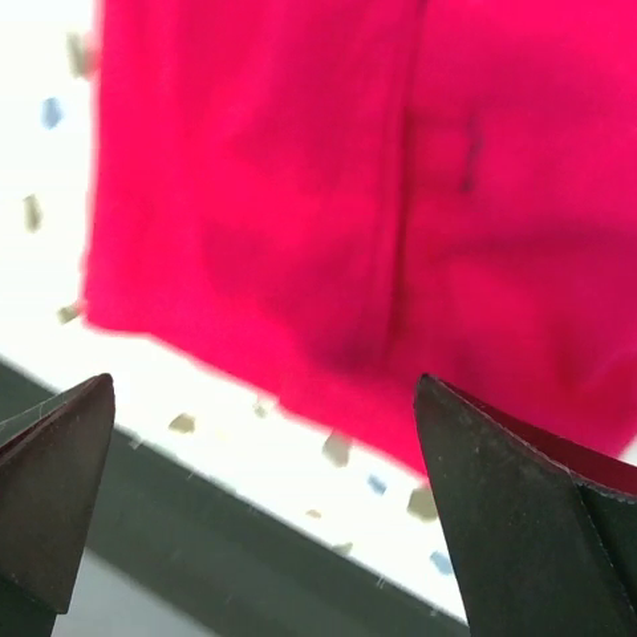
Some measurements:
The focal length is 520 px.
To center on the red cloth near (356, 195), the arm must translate right.
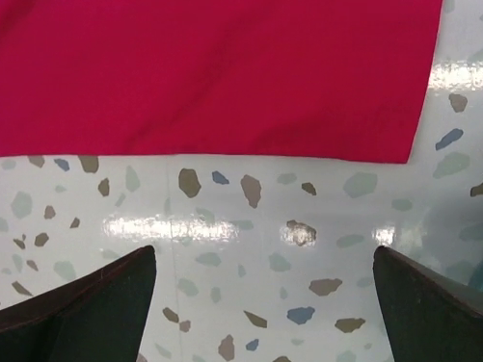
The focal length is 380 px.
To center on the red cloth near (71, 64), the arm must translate left.
